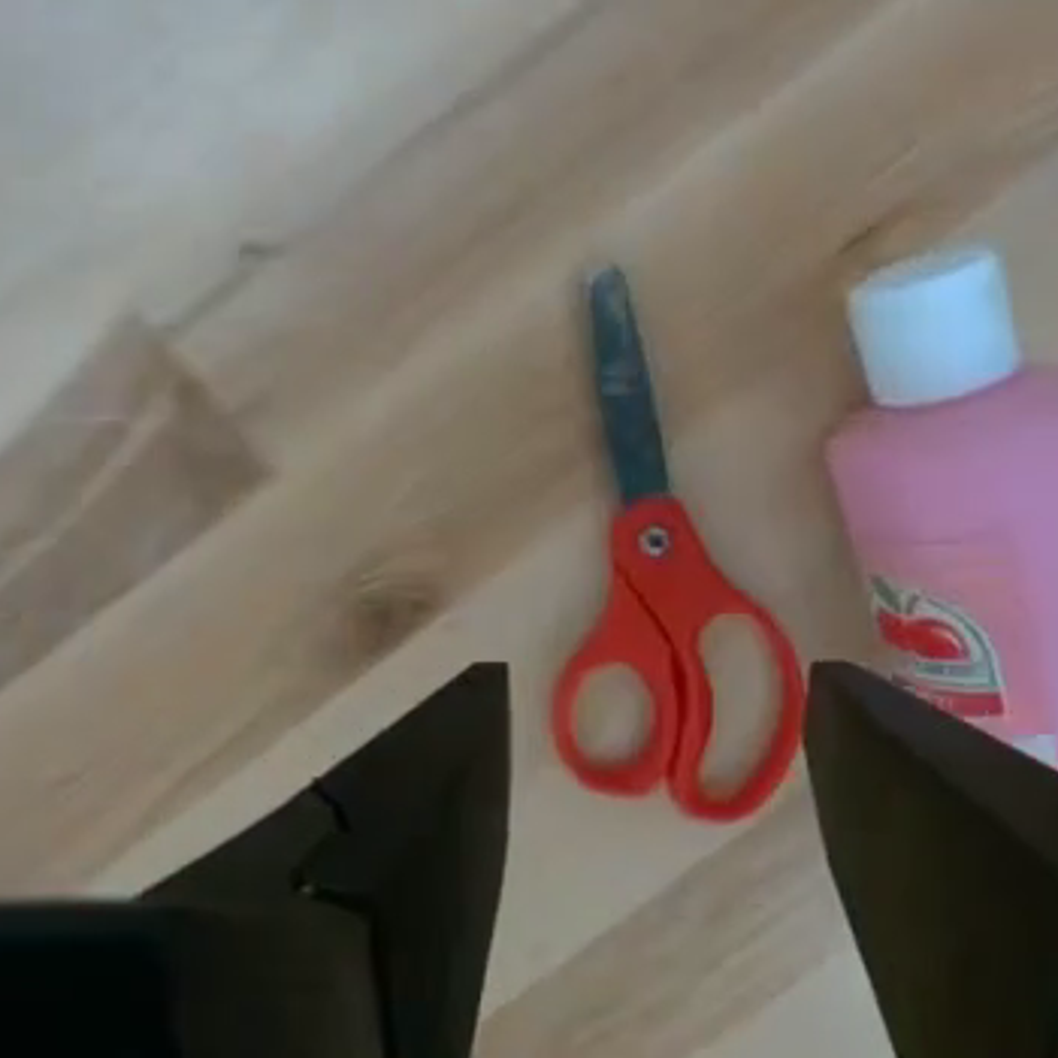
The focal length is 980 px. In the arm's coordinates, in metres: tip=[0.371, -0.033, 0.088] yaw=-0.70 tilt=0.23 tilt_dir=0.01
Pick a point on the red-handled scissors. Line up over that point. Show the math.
Red-handled scissors: at (669, 593)
Where the gripper would land: (550, 538)
Gap right in the image ≈ 0.025 m
Gap up in the image ≈ -0.013 m
Image right, in the arm's axes = (cos(yaw), sin(yaw)) = (cos(-0.70), sin(-0.70)) = (0.765, -0.644)
Image up, in the arm's axes = (-sin(yaw), cos(yaw)) = (0.644, 0.765)
Move = gap right × image right + gap up × image up = 0.025 × (0.765, -0.644) + (-0.013) × (0.644, 0.765) = (0.011, -0.026) m
Goal = tip + move = (0.371, -0.033) + (0.011, -0.026) = (0.382, -0.059) m
Length of the move = √(0.011² + (-0.026)²) = 0.028 m
Lined up before the move (within 0.02 m)? 0.028 ≥ 0.02, so no
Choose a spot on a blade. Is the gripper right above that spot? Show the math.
Blade: at (633, 439)
Where the gripper would land: (550, 538)
Gap right in the image ≈ 0.017 m
Gap up in the image ≈ 0.021 m
Image right, in the arm's axes = (cos(yaw), sin(yaw)) = (cos(-0.70), sin(-0.70)) = (0.765, -0.644)
Image up, in the arm's axes = (-sin(yaw), cos(yaw)) = (0.644, 0.765)
Move = gap right × image right + gap up × image up = 0.017 × (0.765, -0.644) + 0.021 × (0.644, 0.765) = (0.027, 0.005) m
Goal = tip + move = (0.371, -0.033) + (0.027, 0.005) = (0.398, -0.028) m
Length of the move = √(0.027² + 0.005²) = 0.027 m
Lined up (within 0.02 m)? 0.027 ≥ 0.02, so no
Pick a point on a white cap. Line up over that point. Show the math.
White cap: at (929, 303)
Where the gripper would land: (550, 538)
Gap right in the image ≈ 0.063 m
Gap up in the image ≈ 0.046 m
Image right, in the arm's axes = (cos(yaw), sin(yaw)) = (cos(-0.70), sin(-0.70)) = (0.765, -0.644)
Image up, in the arm's axes = (-sin(yaw), cos(yaw)) = (0.644, 0.765)
Move = gap right × image right + gap up × image up = 0.063 × (0.765, -0.644) + 0.046 × (0.644, 0.765) = (0.078, -0.005) m
Goal = tip + move = (0.371, -0.033) + (0.078, -0.005) = (0.449, -0.038) m
Length of the move = √(0.078² + (-0.005)²) = 0.078 m
Lined up before the move (within 0.02 m)? 0.078 ≥ 0.02, so no
